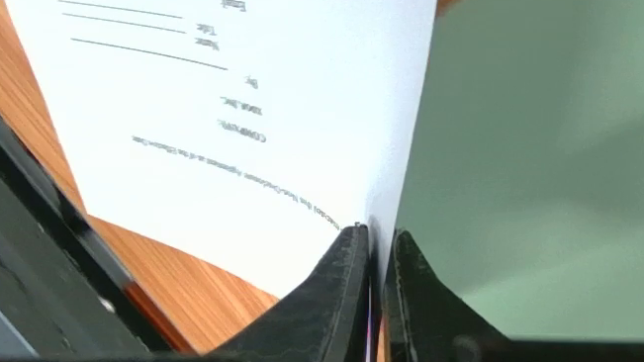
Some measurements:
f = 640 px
<question>How far from the camera would you say the surface at (335, 355) is?
a) 3.9 cm
b) 7.7 cm</question>
<answer>b</answer>
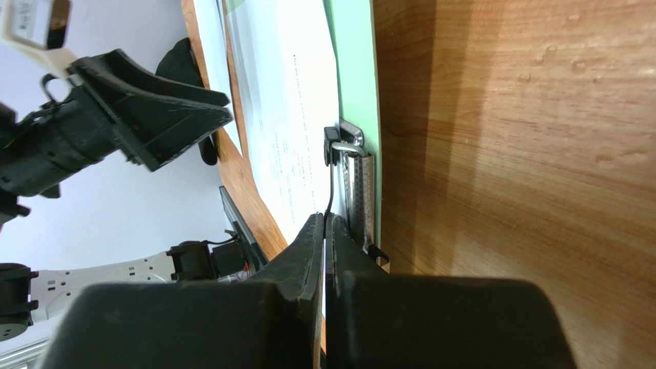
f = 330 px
<question>How far from the camera would you say the surface at (428, 77) is?
a) 11.2 cm
b) 5.6 cm
c) 22.6 cm</question>
<answer>a</answer>
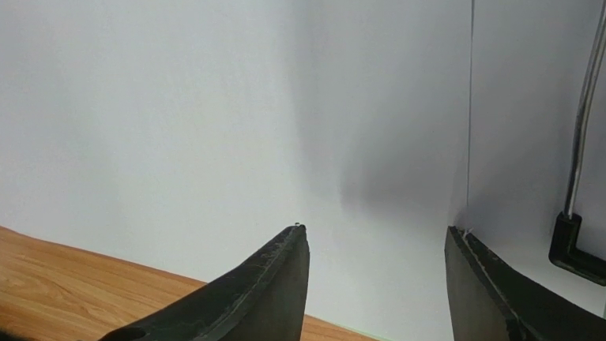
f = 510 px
<question>How far from the camera would you say the surface at (424, 53) is?
a) 6.5 cm
b) 23.2 cm
c) 12.3 cm</question>
<answer>c</answer>
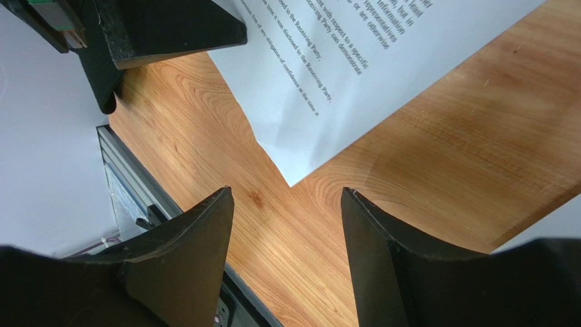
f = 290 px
<question>How far from the camera would you say the surface at (187, 25) is?
a) 16.9 cm
b) 11.9 cm</question>
<answer>a</answer>
